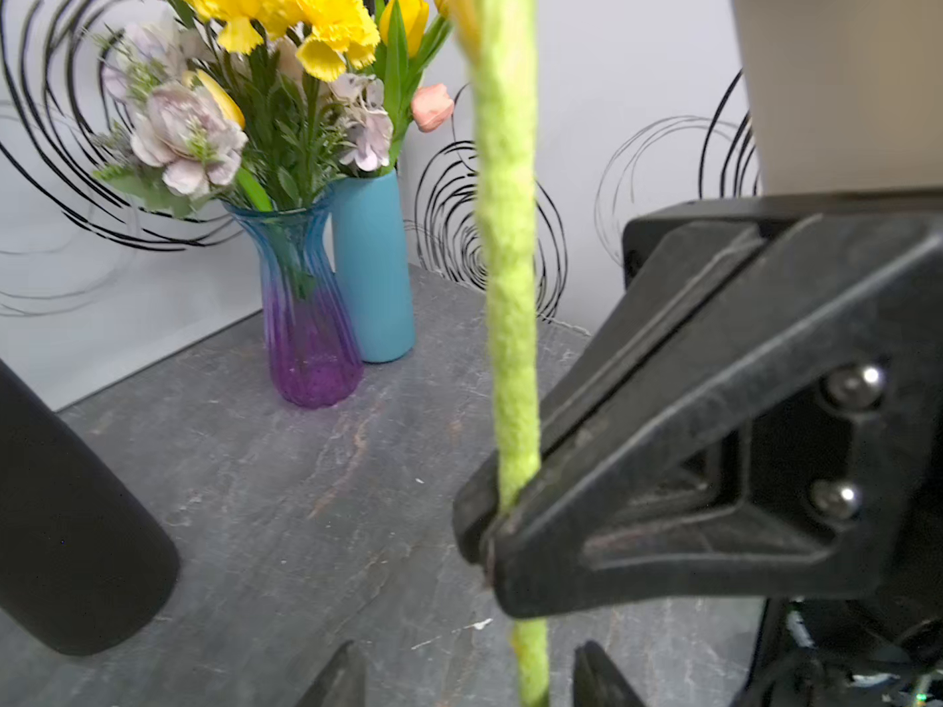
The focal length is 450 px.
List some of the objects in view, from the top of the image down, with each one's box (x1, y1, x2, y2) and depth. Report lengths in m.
yellow flower: [217, 16, 265, 54], 0.300 m
pale pink flower: [102, 18, 211, 105], 0.324 m
pale pink flower: [274, 37, 304, 93], 0.346 m
pale pink flower: [131, 82, 247, 198], 0.285 m
pale pink flower: [410, 84, 454, 133], 0.430 m
pale pink flower: [341, 103, 393, 172], 0.398 m
blue vase: [332, 171, 416, 362], 0.505 m
blue purple glass vase: [225, 193, 364, 408], 0.502 m

